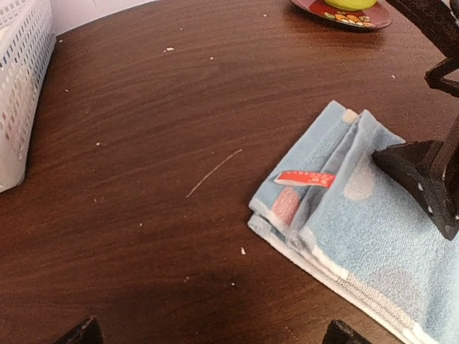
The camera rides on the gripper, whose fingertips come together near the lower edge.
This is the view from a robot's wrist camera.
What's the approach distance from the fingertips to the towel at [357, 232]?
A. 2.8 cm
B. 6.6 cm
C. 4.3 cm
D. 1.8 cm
B. 6.6 cm
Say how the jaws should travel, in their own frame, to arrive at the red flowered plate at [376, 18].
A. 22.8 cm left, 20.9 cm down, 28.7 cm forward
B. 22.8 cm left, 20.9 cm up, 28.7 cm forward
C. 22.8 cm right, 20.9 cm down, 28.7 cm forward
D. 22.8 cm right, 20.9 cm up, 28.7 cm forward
D. 22.8 cm right, 20.9 cm up, 28.7 cm forward
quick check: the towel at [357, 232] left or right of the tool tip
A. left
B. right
B. right
